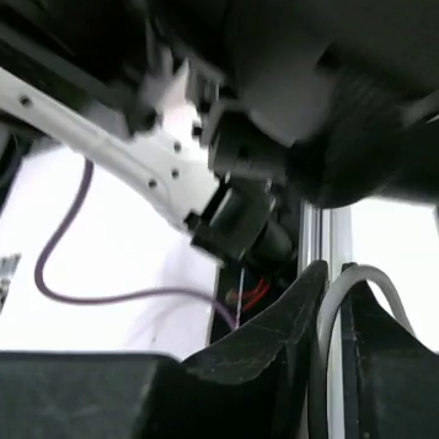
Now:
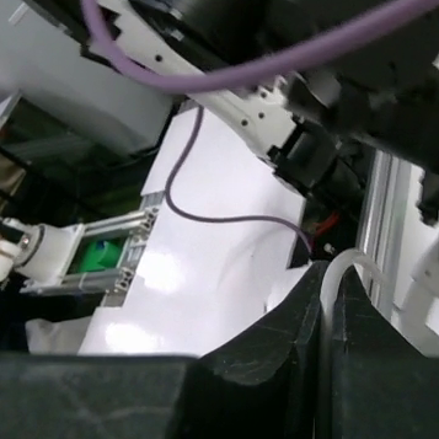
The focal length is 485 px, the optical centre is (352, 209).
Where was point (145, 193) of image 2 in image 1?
out of view
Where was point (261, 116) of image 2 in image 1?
[174, 174]
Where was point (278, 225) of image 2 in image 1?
[186, 299]
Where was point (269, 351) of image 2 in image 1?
on the gripper
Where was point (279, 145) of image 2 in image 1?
[199, 211]
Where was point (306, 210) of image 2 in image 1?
[222, 279]
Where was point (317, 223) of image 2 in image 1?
[243, 294]
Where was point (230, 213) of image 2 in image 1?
[117, 283]
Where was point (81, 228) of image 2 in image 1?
out of view
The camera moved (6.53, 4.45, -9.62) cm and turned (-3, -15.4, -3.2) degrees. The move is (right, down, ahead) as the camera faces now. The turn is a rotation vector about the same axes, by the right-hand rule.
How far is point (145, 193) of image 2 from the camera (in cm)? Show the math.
Same point in image 1: out of view, so can't triangulate
Depth by eye ≈ 99.8 cm
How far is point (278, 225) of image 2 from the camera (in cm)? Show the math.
Same point in image 1: (186, 299)
Lens distortion: small
Without the rotation = (186, 299) rotated by (3, 15.4, 3.2) degrees = (319, 263)
Parallax in x = 319 − 278 = 41 px
Pixels from centre = 319 − 352 = -33 px
Depth = (focal length × move right − pixels from centre × move ahead) ÷ parallax = (485 × 6.53 − (-33) × (-9.62)) ÷ 41 = (3167.05 − 317.46) ÷ 41 = 2849.59 ÷ 41 = 69.5 cm
